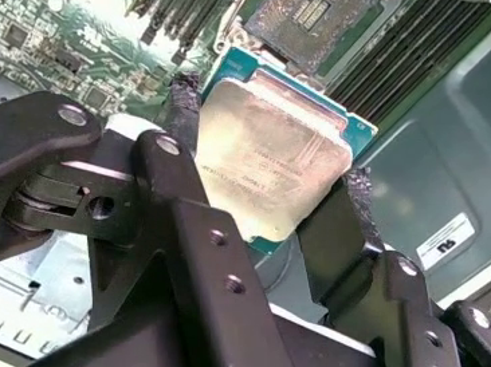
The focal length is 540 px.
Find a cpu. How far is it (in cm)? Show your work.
Pixel: (271, 169)
Endpoints: (201, 116), (325, 195)
Apparent size = sqrt((325 - 201)^2 + (195 - 116)^2) = 147 px
Physical size ≈ 4.1 cm
Distance = focal length * physical size / apparent size = 540 * 4.1 / 147 = 15.1 cm
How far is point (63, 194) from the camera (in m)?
0.103
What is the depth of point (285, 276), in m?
0.361
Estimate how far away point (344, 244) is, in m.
0.136
